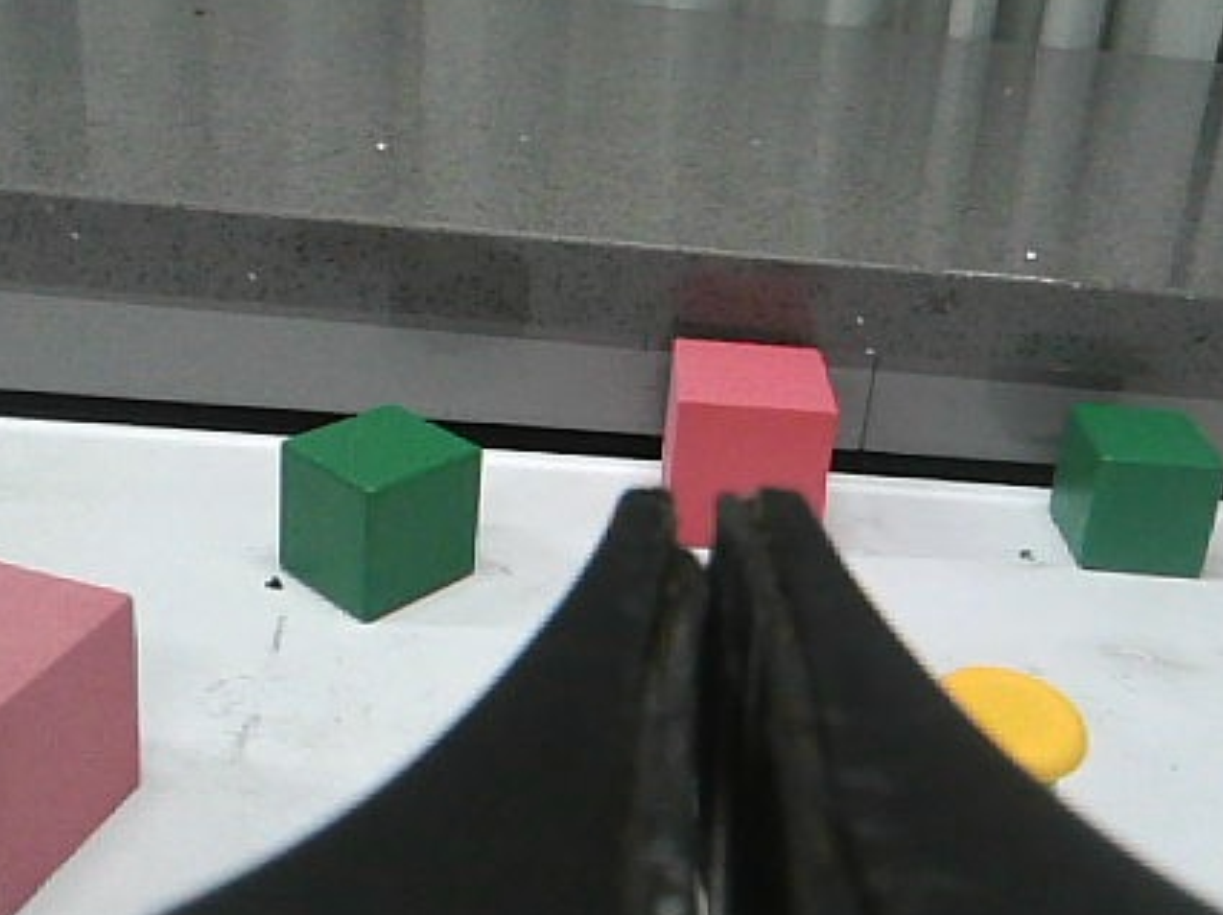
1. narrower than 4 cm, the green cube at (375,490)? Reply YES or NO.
NO
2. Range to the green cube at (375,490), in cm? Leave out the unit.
44.6
